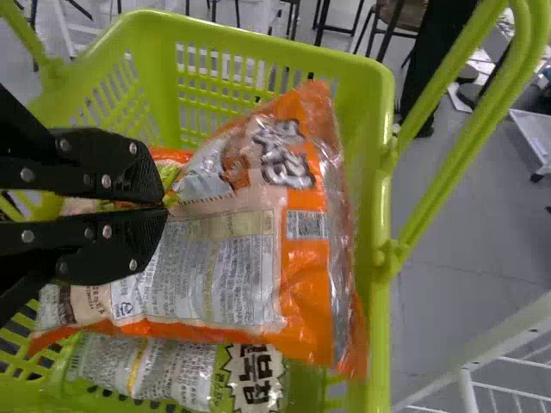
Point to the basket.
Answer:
(378, 172)

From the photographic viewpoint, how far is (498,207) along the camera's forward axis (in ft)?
5.028

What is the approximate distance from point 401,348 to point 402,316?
10.8 cm

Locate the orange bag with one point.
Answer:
[306, 310]

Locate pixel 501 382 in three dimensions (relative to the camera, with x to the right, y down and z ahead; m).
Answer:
(0.671, 0.539, 1.015)

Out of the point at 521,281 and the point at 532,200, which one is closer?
the point at 521,281

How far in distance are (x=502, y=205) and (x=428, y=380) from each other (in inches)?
58.32

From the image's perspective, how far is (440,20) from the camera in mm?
1487

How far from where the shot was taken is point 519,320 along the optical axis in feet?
0.863

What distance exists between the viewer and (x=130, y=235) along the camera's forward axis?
0.485ft

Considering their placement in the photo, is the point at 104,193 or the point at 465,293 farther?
the point at 465,293

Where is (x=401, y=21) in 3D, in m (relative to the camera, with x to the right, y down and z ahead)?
(0.610, -0.914, 1.677)

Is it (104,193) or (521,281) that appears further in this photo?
(521,281)

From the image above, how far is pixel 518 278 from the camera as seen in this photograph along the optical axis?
1.279 metres

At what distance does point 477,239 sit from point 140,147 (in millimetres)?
1521

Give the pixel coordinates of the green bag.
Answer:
(181, 374)

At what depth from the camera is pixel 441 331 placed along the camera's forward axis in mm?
1098

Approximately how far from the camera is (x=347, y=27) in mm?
2568

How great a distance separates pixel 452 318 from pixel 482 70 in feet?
7.167

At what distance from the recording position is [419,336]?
107.9 cm
